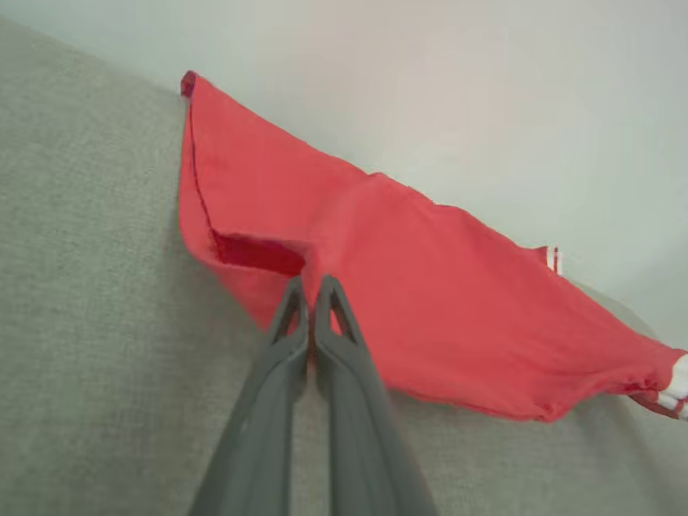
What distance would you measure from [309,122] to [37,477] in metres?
0.39

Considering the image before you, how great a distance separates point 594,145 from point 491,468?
45.7 cm

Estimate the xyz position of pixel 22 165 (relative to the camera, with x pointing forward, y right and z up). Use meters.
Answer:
(0.148, -0.139, 0.040)

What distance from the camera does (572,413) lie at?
11.49 inches

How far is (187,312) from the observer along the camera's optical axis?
15.2 cm

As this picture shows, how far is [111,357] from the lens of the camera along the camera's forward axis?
0.414ft

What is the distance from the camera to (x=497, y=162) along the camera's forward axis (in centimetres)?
50.7

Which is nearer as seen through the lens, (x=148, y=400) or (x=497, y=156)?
(x=148, y=400)

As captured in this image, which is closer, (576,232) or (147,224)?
(147,224)

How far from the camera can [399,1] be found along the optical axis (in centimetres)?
34.3

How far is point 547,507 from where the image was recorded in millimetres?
212

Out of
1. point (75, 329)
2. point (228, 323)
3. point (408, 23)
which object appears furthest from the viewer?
point (408, 23)

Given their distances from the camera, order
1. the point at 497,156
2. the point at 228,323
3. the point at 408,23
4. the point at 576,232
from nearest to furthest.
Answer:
the point at 228,323
the point at 408,23
the point at 497,156
the point at 576,232

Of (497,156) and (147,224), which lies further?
(497,156)

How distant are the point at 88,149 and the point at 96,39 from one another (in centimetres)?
23.2

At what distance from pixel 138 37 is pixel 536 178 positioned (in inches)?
19.73

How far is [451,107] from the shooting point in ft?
1.42

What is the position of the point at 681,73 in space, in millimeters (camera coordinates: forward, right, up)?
(440, 376, 206)

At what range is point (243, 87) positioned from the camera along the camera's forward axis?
380mm

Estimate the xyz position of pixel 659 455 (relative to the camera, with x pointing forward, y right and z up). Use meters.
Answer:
(0.326, 0.254, -0.160)

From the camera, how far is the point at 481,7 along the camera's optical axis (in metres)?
0.36

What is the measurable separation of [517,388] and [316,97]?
324 mm

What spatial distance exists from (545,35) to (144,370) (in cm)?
45.4
